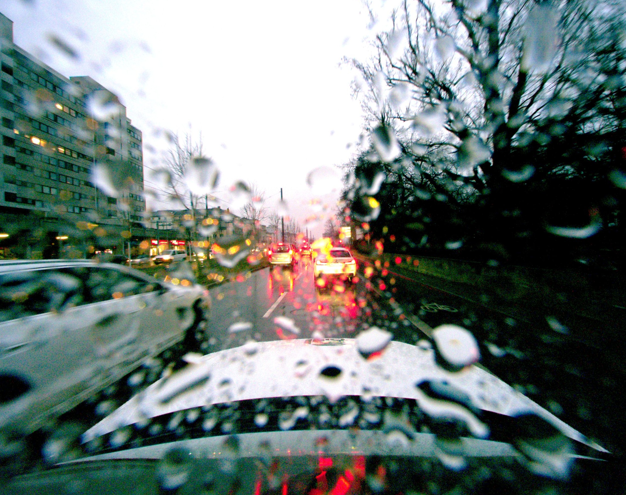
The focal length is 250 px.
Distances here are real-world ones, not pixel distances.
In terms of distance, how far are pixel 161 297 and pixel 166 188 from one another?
9.89 metres

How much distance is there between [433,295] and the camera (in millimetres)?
7287

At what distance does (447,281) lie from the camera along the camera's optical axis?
29.4 ft

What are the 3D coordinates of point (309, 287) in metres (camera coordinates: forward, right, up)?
(9.93, -0.08, -1.59)

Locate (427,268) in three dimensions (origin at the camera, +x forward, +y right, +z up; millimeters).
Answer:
(11093, 5248, -934)

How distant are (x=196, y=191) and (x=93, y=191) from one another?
6089 cm

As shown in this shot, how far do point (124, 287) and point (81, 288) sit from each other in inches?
16.9

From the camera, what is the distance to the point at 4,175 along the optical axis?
38384 mm

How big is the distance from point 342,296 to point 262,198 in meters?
14.4

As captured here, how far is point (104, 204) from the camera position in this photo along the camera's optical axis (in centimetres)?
5633

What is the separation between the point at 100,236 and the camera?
3593 cm

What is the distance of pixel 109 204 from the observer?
186 feet

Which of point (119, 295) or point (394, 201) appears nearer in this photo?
point (119, 295)

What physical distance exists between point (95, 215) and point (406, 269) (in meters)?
67.6

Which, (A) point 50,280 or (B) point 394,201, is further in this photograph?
(B) point 394,201

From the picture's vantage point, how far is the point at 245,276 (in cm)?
1306

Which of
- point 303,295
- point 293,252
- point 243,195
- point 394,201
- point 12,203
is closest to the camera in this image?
point 303,295

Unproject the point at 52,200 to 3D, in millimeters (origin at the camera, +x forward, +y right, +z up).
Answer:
(47200, -47497, 8544)

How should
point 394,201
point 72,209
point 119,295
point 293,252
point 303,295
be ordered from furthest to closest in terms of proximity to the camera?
point 72,209 > point 394,201 > point 293,252 > point 303,295 > point 119,295

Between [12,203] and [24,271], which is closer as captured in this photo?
[24,271]

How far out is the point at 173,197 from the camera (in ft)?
37.9

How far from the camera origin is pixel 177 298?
3655mm

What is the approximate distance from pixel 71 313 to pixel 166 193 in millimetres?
10469
